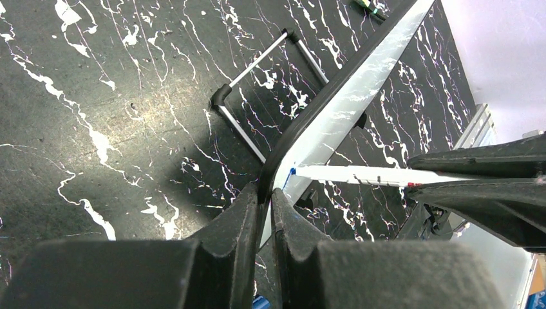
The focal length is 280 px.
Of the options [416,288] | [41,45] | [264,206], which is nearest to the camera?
[416,288]

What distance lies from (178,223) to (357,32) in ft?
1.25

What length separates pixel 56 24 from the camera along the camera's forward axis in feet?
0.72

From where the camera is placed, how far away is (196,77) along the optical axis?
0.28 meters

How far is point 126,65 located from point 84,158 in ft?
0.29

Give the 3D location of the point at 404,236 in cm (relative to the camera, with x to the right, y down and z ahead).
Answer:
(23.4, 13.6, 47.3)

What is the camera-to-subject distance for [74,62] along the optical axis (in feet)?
0.74

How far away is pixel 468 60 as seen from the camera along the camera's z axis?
0.66 meters

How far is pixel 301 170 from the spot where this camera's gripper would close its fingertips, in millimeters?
23

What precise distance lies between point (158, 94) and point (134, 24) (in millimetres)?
66

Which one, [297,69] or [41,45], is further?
[297,69]

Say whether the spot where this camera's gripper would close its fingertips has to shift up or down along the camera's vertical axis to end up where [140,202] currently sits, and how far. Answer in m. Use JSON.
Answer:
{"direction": "down", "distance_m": 0.022}

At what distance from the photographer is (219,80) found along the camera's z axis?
0.30 metres

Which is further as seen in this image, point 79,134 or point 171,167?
point 171,167

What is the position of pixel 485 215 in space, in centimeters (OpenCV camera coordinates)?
(12.4, 3.3, 15.7)

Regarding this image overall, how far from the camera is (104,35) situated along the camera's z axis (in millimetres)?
238

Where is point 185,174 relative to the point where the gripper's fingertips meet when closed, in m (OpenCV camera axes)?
(-0.078, -0.001, 0.120)

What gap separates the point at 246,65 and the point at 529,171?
10.32 inches

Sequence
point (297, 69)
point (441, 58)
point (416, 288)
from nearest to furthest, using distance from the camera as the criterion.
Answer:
point (416, 288), point (297, 69), point (441, 58)

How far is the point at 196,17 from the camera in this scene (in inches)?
11.23

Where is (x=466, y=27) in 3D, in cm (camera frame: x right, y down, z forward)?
(45.5, -29.7, 62.9)

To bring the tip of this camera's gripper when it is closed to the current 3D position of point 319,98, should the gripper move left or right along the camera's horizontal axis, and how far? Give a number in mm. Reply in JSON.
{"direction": "right", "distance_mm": 24}

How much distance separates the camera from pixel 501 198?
0.13m

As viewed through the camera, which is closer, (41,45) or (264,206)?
(264,206)

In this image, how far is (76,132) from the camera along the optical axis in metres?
0.22

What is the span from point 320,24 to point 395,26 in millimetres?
268

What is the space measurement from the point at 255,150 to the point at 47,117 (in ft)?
0.62
